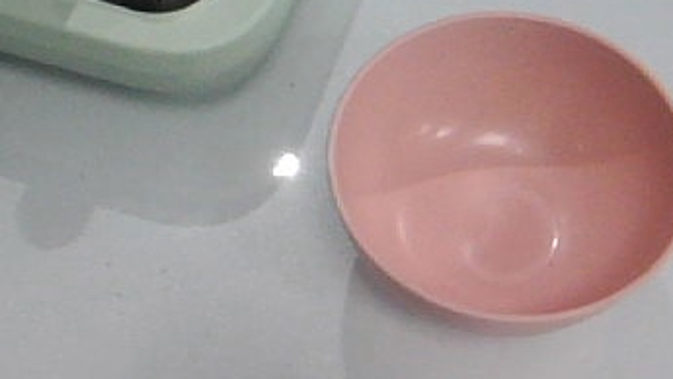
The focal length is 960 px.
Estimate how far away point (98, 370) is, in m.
0.379
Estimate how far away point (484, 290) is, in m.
0.393
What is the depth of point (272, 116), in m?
0.430
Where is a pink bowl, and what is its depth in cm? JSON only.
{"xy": [514, 170], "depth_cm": 40.0}
